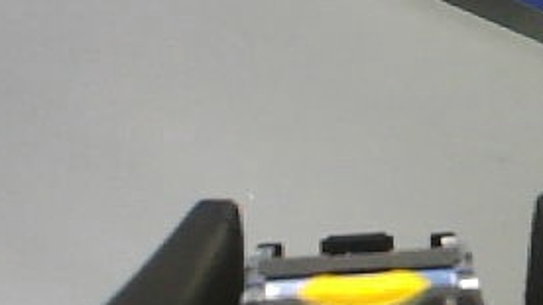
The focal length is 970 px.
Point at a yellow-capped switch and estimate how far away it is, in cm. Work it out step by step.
Location: (364, 294)
Edge pixels: (300, 296), (425, 289)
Size in the image = sqrt((425 - 300)**2 + (296 - 289)**2) = 125 px
Real size ~ 1.5 cm
Depth = focal length * real size / size in the image = 970 * 1.5 / 125 = 11.6 cm
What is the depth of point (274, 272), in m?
0.11
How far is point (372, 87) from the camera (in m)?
1.47
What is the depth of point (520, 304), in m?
1.25
